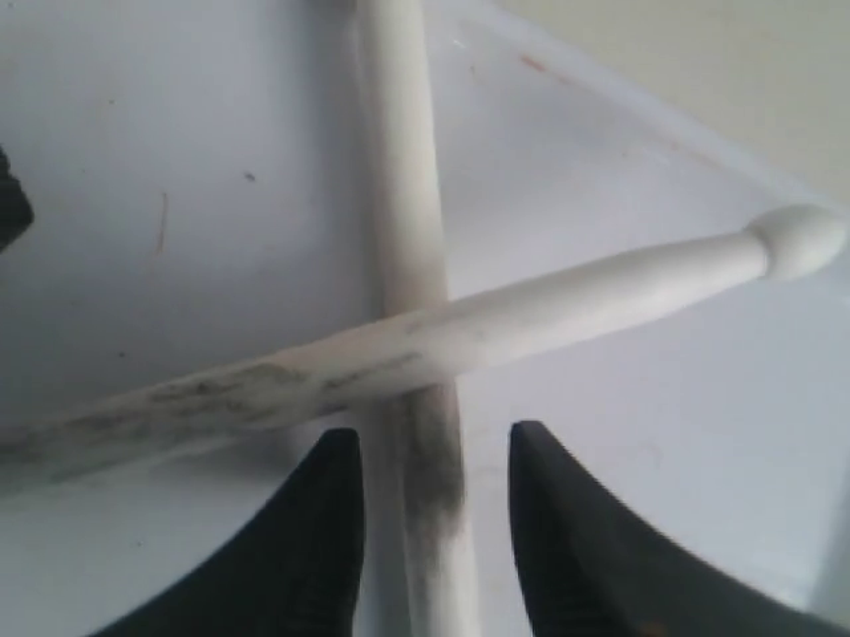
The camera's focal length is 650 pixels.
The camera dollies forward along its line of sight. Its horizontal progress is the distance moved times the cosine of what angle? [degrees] ~77 deg
